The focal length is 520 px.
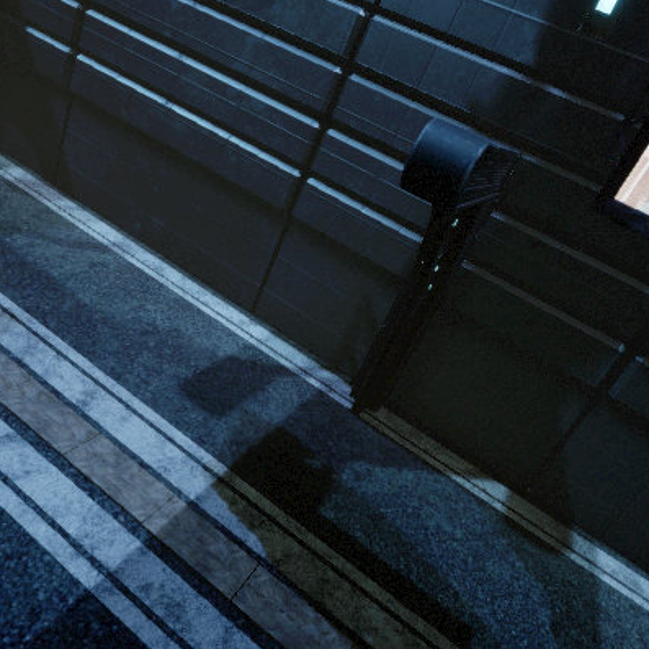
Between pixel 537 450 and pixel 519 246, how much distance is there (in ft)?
11.4

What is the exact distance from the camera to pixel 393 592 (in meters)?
6.44

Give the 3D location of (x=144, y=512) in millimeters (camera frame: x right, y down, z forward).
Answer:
(-1986, 2049, 5940)

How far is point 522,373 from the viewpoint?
872 centimetres

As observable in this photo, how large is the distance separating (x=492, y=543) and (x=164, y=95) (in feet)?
32.5

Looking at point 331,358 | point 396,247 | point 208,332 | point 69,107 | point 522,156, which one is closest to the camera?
point 522,156

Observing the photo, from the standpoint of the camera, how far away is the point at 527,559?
7.89 meters

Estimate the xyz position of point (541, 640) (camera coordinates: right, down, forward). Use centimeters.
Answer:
(267, 384, 677)

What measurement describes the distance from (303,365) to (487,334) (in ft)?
11.1

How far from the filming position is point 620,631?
744 cm

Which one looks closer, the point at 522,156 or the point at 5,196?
the point at 522,156

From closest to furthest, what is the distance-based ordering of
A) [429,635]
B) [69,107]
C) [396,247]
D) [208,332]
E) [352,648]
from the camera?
1. [352,648]
2. [429,635]
3. [396,247]
4. [208,332]
5. [69,107]

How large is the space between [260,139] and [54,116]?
5.65m

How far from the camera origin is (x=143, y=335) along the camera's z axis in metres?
8.65

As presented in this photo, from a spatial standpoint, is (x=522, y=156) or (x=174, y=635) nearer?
(x=174, y=635)

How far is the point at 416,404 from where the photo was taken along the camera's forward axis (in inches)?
381

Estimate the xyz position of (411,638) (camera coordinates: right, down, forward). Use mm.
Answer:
(949, 3412, 6038)

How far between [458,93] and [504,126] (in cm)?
86

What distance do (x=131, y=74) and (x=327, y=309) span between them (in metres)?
6.19

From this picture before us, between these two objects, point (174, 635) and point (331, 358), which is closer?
point (174, 635)

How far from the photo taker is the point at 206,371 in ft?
28.0

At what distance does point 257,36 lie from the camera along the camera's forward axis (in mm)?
8839

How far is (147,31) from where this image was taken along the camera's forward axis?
32.7 ft
